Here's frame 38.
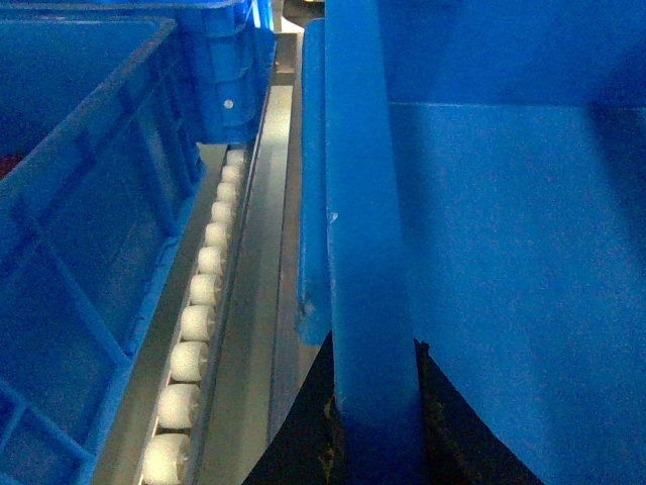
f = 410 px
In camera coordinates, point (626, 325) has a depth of 247 mm.
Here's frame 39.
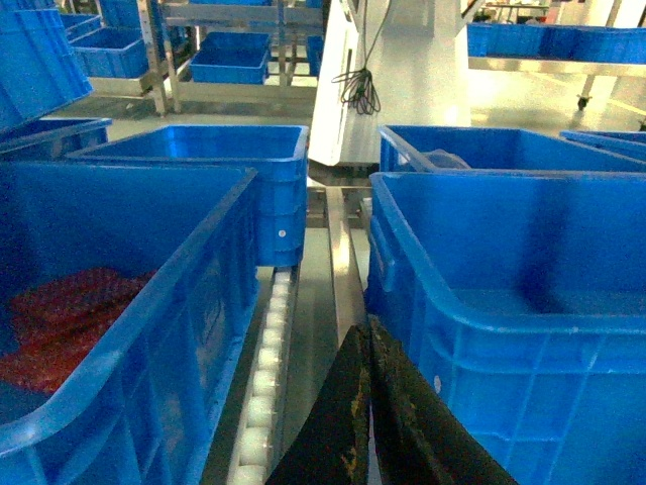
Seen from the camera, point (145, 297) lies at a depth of 215 mm.
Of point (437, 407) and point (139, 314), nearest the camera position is point (437, 407).
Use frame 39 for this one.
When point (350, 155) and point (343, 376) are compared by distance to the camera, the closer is point (343, 376).
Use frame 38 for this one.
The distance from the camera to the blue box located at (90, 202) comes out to 255 mm.
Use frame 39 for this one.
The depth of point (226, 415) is 380 mm.
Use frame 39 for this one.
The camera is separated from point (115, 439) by 177 mm.
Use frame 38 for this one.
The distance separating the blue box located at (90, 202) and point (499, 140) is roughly 285 mm.
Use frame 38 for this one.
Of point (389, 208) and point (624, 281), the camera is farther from point (624, 281).
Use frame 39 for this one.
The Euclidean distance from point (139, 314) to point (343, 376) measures 155 mm.
